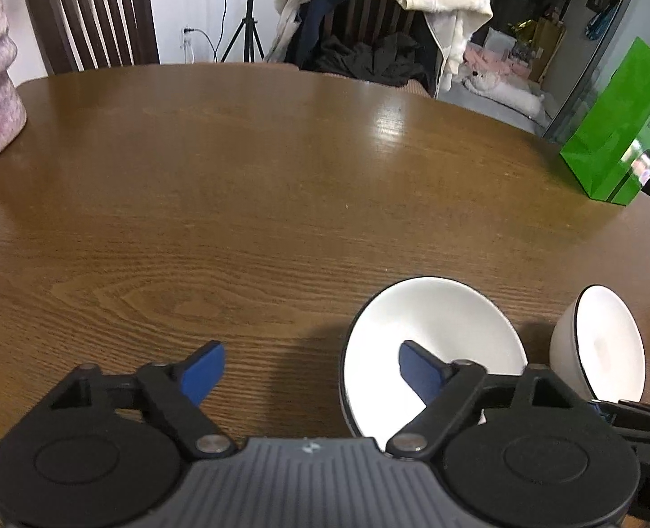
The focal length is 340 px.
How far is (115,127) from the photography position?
11.65 inches

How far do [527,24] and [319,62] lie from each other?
3.343 metres

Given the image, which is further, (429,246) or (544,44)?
(544,44)

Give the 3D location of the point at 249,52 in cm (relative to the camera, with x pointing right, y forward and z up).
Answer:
(-33.8, 129.4, 96.9)

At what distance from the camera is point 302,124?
34.0 cm

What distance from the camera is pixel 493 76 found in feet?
7.123

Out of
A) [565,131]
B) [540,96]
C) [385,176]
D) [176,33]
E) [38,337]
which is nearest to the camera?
[38,337]

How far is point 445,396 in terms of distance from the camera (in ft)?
0.258

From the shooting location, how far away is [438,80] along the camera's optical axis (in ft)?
3.422

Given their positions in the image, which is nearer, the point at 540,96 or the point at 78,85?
the point at 78,85

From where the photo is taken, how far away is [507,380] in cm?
8.6

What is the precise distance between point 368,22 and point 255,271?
1.067 meters

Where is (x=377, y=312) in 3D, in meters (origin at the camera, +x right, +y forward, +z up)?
(0.028, 0.178, -0.026)

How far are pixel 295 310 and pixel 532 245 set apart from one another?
0.869 feet

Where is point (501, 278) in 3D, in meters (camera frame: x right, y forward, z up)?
(0.163, 0.280, -0.014)

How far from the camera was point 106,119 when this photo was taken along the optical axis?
11.88 inches

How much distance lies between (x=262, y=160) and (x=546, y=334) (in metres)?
0.312

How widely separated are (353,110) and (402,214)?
163 mm

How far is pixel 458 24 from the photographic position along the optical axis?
86.1cm

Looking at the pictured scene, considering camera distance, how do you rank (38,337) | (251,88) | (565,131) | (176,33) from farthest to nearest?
(565,131) > (176,33) > (251,88) > (38,337)

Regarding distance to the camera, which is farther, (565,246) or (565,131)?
(565,131)

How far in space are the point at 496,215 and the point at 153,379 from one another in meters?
0.346

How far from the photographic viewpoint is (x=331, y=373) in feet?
0.691
